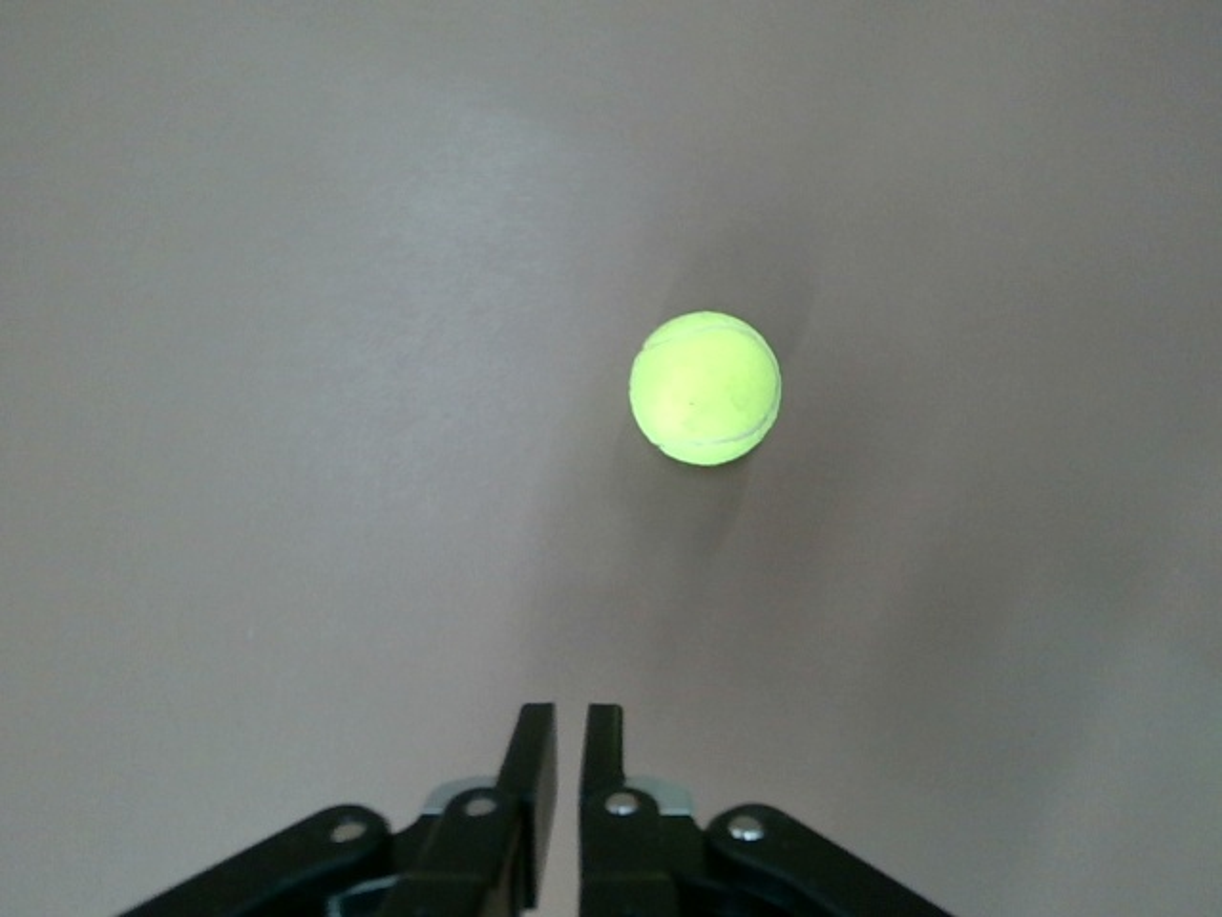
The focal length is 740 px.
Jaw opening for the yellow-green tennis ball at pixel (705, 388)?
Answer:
6.4 centimeters.
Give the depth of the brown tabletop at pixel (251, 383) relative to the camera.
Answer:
33.8 centimeters.
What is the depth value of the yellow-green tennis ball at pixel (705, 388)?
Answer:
30.0 centimeters.
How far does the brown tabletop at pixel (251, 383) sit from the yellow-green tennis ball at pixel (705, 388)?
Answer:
20.7 centimeters.
